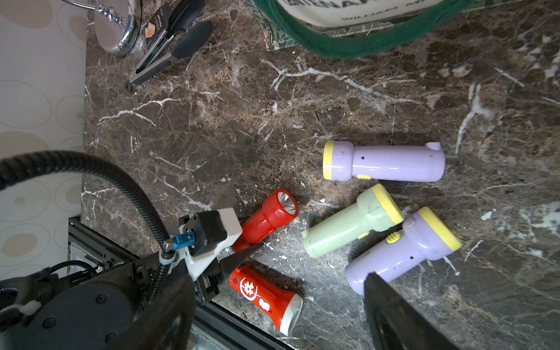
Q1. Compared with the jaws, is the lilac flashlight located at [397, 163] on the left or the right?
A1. right

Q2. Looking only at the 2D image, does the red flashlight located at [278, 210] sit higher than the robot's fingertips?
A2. yes

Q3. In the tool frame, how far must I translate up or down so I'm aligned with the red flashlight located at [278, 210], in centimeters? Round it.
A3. 7 centimetres down

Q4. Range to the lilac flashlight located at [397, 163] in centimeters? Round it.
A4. about 21 centimetres

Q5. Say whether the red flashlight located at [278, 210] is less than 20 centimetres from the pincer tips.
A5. yes

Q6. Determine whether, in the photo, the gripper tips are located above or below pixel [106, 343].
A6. above

